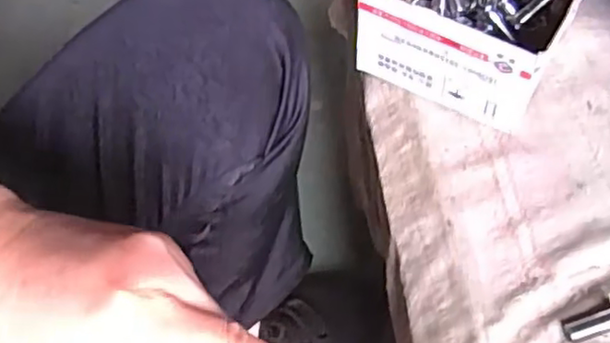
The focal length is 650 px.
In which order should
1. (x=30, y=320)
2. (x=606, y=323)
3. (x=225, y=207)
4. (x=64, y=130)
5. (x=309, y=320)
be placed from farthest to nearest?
(x=309, y=320) → (x=225, y=207) → (x=64, y=130) → (x=606, y=323) → (x=30, y=320)

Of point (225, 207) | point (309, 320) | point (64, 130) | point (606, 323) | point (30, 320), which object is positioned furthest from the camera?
point (309, 320)

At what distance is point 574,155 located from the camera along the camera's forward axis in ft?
1.411

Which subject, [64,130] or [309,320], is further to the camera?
[309,320]

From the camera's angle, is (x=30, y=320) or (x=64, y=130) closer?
(x=30, y=320)

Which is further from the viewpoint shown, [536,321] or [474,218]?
[474,218]

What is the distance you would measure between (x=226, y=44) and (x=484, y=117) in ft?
0.608

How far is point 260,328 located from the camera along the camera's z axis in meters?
0.594

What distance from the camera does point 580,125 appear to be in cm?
44.3

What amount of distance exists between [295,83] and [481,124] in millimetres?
135

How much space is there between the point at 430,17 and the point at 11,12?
0.841 metres

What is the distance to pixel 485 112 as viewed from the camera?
437mm

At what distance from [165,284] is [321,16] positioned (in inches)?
31.56

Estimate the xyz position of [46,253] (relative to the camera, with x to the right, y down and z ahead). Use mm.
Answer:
(-91, 28, 238)

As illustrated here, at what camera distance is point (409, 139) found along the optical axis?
450 millimetres

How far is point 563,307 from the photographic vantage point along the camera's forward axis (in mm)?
376

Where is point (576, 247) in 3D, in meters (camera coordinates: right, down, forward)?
(0.167, 0.047, 0.389)

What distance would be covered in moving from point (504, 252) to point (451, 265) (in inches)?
1.41

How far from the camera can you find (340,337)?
25.57 inches

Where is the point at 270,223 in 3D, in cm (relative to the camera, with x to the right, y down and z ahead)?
(-2.4, 3.7, 47.2)

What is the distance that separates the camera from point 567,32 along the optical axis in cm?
49.6

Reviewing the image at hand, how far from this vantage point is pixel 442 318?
1.252ft

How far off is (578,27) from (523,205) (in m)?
0.177
